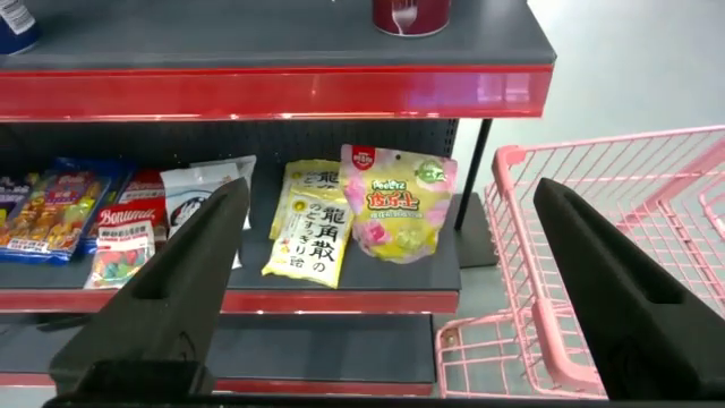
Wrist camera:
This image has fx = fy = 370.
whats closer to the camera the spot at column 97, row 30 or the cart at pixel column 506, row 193 spot at column 97, row 30
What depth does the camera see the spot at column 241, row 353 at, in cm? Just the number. 96.6
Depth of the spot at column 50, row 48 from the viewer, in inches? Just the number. 12.5
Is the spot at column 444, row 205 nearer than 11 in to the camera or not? no
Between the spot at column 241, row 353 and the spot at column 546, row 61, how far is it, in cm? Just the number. 95.6
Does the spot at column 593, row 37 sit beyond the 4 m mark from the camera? no
